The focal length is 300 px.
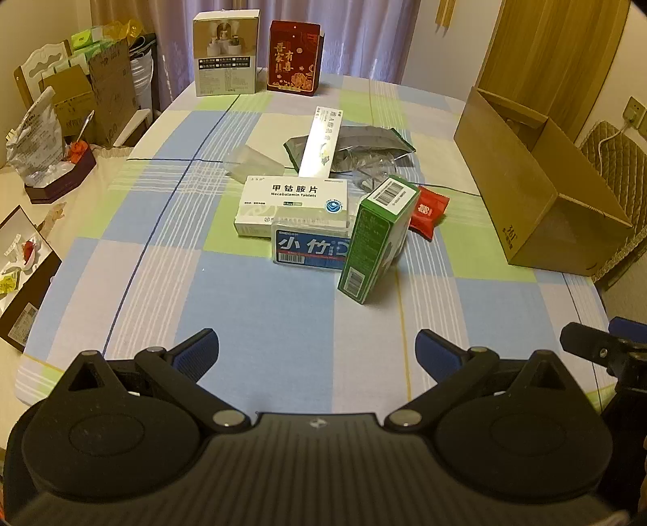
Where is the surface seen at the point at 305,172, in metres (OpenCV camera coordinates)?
(-0.020, -0.112, 0.373)

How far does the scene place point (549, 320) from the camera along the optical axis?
31.5cm

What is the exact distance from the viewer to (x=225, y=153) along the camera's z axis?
1.424 feet

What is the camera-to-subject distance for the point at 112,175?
777mm

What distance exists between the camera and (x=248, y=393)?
0.237 m

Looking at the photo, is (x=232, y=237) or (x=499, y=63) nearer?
(x=232, y=237)

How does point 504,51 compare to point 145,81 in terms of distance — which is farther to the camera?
point 145,81

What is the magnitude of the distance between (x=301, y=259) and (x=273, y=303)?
53mm

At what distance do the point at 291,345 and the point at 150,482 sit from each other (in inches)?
9.21

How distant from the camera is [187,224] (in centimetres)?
33.9

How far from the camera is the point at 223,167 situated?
1.358 ft

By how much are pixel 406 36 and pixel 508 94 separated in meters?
0.812

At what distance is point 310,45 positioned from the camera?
0.489 m

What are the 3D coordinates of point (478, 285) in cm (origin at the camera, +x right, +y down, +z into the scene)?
(19.2, 2.9, 33.6)

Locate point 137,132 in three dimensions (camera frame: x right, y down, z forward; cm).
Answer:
(-82.1, -57.8, 108.2)

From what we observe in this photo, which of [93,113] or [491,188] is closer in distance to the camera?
[491,188]

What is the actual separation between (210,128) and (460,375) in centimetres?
53.7

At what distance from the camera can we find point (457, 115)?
25.49 inches

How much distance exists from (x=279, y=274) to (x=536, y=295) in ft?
1.114

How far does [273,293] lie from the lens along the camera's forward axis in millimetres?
299

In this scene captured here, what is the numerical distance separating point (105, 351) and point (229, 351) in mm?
132

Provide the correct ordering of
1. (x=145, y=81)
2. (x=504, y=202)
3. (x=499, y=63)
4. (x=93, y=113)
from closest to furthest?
1. (x=504, y=202)
2. (x=499, y=63)
3. (x=93, y=113)
4. (x=145, y=81)

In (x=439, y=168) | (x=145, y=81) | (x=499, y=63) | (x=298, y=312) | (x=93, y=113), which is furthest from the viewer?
(x=145, y=81)
